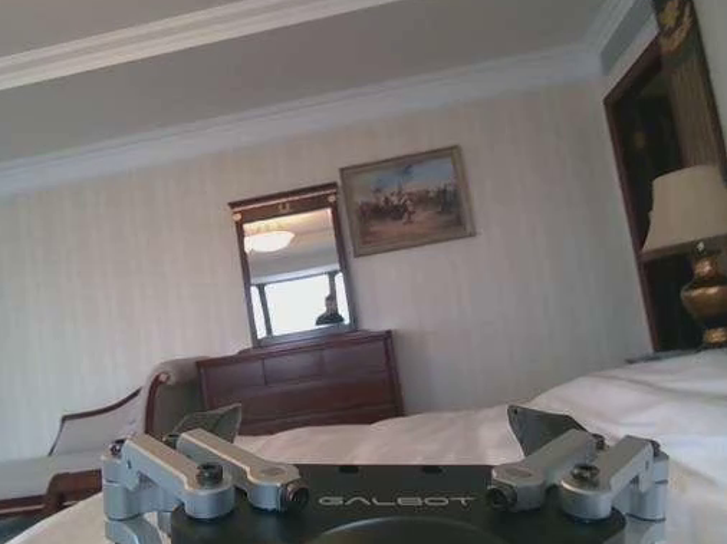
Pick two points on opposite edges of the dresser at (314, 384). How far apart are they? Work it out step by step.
Actual size ≈ 110.2 cm
Opposite edges: (203, 402), (396, 371)
Size in the image = √((396 - 203)² + (402 - 371)²) = 195 px
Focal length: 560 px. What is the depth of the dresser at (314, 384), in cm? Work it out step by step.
Depth = focal length × actual size / size in the image = 560 × 110.2 / 195 = 316.5 cm
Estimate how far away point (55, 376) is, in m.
3.715
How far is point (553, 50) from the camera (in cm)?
348.3
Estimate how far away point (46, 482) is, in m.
2.970
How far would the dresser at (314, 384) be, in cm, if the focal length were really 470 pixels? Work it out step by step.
Depth = focal length × actual size / size in the image = 470 × 110.2 / 195 = 265.6 cm
